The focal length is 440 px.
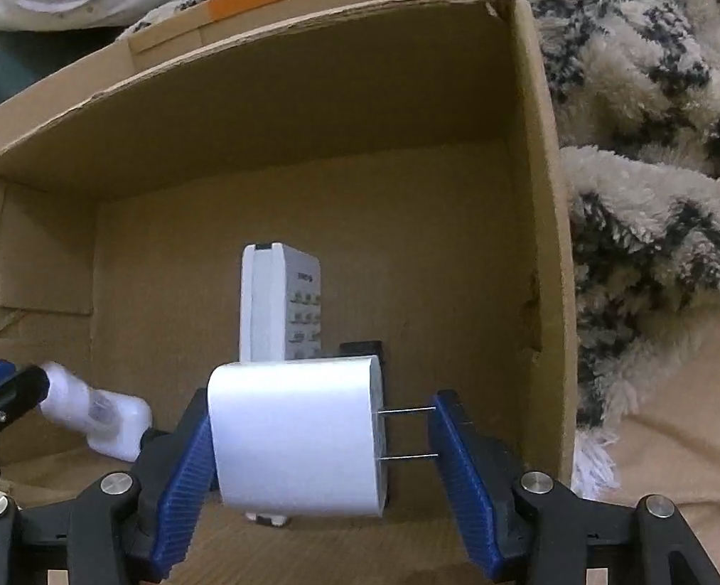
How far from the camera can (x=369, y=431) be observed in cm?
9.8

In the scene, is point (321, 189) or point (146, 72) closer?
point (146, 72)

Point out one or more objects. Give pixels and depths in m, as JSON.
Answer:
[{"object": "white charger plug", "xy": [298, 436], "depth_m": 0.097}, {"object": "white plastic pill bottle", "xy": [77, 407], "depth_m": 0.205}]

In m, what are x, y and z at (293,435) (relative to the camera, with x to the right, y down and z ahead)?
(-0.015, 0.033, 0.097)

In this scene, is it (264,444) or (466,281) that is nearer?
(264,444)

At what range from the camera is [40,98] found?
0.218m

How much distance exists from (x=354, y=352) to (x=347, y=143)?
100 mm

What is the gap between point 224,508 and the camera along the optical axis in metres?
0.187

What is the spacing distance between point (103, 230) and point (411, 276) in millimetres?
217

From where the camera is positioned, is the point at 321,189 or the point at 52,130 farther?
the point at 321,189

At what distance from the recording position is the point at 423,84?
5.84 inches

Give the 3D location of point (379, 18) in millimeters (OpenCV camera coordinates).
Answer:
(7, -79, 110)

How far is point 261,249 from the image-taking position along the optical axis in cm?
17.9

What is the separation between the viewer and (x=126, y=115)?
0.155 meters

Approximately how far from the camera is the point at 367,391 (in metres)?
0.100

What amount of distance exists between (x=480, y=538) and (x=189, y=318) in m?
0.210

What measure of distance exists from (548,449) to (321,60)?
13.8 cm

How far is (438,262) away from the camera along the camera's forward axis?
20.0 centimetres
